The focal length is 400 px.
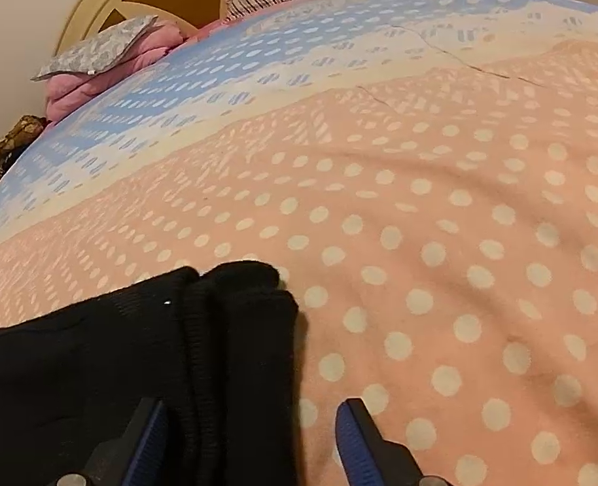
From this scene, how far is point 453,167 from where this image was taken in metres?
0.174

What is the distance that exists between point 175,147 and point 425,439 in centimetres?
37.9

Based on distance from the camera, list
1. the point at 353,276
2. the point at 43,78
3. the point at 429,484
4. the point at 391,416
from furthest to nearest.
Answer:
the point at 43,78
the point at 353,276
the point at 391,416
the point at 429,484

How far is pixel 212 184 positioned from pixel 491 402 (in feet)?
0.737

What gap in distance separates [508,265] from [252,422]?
103 mm

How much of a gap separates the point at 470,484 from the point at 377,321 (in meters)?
0.065

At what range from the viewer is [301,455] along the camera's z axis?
115mm

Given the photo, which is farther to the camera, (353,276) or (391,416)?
(353,276)

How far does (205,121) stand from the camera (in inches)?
17.43

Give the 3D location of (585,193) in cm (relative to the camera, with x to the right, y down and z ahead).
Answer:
(11.6, -2.4, 13.4)

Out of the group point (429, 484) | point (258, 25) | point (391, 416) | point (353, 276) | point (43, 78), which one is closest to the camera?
point (429, 484)

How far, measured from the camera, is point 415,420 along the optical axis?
110 mm

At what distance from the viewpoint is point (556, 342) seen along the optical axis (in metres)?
0.107

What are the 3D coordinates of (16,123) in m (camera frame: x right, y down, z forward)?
(-1.483, -0.715, 1.750)

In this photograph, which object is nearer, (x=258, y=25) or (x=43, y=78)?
(x=258, y=25)

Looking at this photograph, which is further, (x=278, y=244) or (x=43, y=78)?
(x=43, y=78)

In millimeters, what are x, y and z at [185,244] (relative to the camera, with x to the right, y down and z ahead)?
(-63, 0, 222)

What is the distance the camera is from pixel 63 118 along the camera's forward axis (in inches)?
53.91

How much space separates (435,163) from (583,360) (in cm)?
11.1

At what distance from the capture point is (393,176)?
0.187 metres

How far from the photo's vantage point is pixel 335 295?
0.152 m

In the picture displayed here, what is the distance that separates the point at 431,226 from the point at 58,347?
17.0 centimetres

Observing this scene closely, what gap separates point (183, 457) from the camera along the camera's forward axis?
0.109 meters
